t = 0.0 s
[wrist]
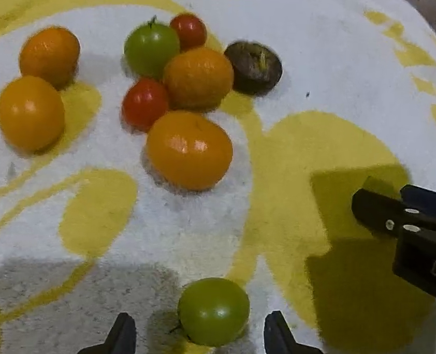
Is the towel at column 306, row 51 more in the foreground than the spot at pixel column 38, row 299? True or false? False
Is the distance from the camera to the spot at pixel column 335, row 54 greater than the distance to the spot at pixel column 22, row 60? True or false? True
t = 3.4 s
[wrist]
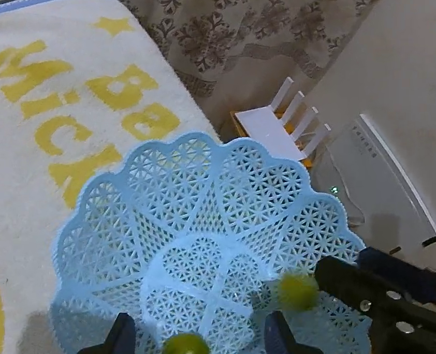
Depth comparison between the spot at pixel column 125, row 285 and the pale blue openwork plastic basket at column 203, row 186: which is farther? The pale blue openwork plastic basket at column 203, row 186
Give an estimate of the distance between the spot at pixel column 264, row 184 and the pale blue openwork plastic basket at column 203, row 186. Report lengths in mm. 48mm
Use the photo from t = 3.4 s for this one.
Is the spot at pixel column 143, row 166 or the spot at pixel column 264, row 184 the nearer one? The spot at pixel column 143, row 166
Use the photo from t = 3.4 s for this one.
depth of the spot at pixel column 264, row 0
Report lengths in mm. 672mm
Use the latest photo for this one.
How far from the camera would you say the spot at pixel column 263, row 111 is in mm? 1039mm
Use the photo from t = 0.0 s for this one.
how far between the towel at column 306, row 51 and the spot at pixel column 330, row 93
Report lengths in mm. 44mm
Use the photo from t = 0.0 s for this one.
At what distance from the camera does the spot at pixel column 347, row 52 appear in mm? 250mm
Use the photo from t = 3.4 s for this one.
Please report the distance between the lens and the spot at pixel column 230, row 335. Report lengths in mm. 205mm
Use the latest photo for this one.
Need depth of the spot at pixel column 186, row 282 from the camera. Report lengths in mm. 216mm
